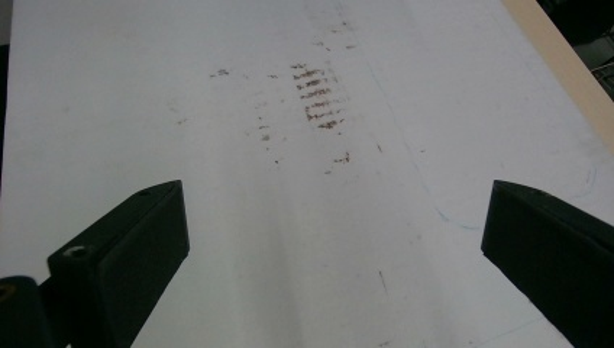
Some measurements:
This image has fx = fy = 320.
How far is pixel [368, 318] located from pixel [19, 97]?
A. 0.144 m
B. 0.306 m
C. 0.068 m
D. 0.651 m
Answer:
B
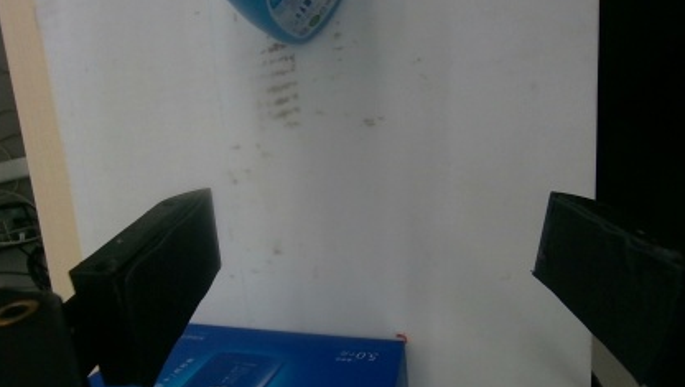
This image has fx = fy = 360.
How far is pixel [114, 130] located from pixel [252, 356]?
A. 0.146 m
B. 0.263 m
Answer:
B
